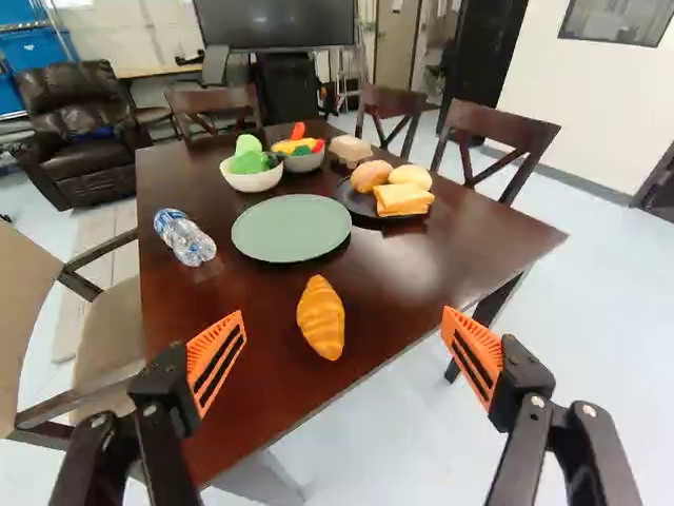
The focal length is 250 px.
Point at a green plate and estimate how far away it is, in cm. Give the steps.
Location: (292, 228)
Endpoints: (230, 234), (351, 223)
Size in pixels = √((351 − 230)² + (234 − 223)²) = 121 px
True size ≈ 25.1 cm
Depth = focal length × true size / size in pixels = 250 × 25.1 / 121 = 51.9 cm
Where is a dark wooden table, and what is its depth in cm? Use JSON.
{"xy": [394, 284], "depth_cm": 43.6}
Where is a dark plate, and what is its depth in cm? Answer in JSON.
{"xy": [363, 205], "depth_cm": 63.2}
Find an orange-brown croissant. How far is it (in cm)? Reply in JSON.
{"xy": [321, 319], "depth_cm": 33.4}
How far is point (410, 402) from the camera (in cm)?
92.7
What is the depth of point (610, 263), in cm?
146.8
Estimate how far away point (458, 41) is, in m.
2.72
